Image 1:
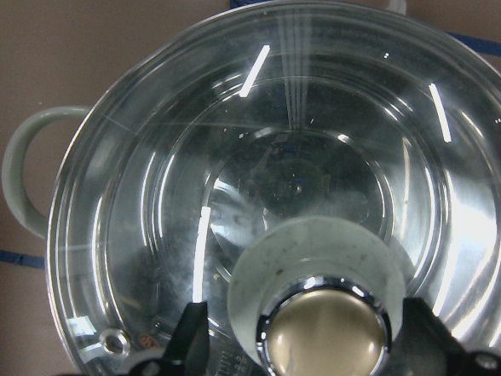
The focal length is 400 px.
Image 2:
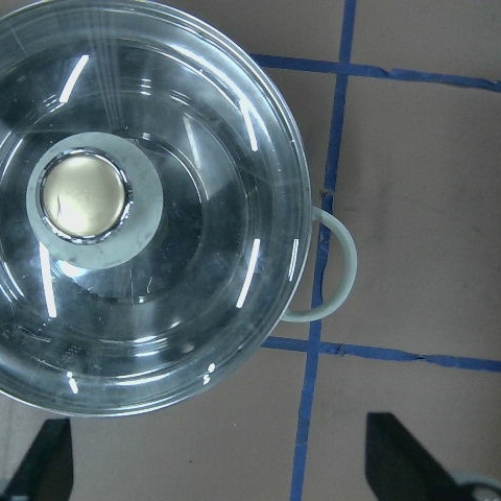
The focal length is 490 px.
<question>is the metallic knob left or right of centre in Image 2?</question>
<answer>left</answer>
